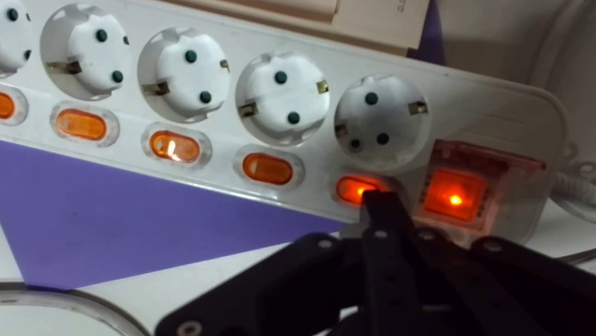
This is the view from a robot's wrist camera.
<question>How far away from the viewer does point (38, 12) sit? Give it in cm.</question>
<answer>Roughly 16.9 cm</answer>
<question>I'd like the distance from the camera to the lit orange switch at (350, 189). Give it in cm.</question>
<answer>Roughly 17.3 cm</answer>
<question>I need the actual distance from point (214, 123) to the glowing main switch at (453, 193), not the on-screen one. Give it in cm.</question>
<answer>Roughly 10.7 cm</answer>
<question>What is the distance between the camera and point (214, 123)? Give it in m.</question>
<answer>Roughly 0.173 m</answer>
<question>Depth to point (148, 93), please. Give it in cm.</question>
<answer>Roughly 17.7 cm</answer>
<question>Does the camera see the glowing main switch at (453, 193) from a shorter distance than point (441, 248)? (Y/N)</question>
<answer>N</answer>
